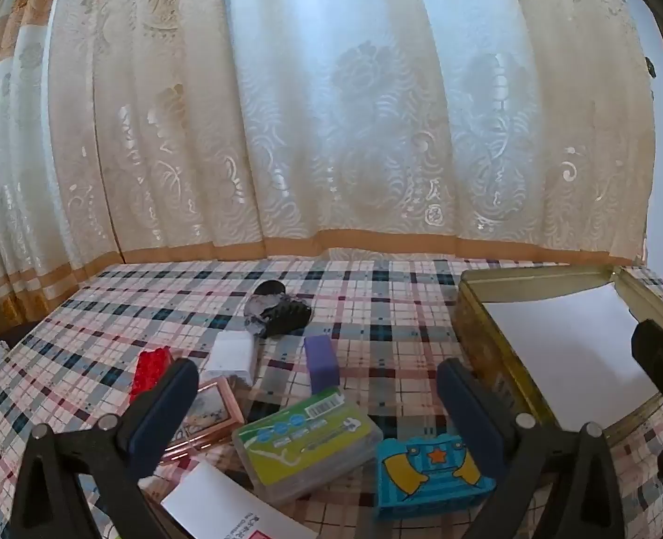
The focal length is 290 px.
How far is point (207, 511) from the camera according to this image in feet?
0.304

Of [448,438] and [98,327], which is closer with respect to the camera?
[448,438]

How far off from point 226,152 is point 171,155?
10.5 cm

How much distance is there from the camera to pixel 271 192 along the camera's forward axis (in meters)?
0.372

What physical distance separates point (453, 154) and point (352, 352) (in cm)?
28.0

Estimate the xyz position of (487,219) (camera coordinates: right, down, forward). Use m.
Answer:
(0.224, -0.073, 0.362)

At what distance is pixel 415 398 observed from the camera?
0.189m

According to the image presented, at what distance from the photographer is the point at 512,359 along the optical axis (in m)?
0.151

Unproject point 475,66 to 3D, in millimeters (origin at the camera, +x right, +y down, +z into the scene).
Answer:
(187, -260, 262)

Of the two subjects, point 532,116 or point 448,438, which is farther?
point 532,116

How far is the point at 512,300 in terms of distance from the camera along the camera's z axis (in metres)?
0.269

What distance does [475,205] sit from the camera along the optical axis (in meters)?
0.359

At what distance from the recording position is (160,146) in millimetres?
357

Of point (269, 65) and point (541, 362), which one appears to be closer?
point (541, 362)

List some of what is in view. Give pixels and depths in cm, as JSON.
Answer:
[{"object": "checked tablecloth", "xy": [394, 296], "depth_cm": 31.9}, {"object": "pink-framed case", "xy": [212, 414], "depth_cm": 15.3}, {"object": "blue block", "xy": [427, 473], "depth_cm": 10.9}, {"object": "white card", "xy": [240, 515], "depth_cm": 9.3}]

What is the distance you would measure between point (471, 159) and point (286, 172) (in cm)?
24.8

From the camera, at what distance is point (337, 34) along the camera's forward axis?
0.940ft

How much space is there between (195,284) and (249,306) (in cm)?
18.0
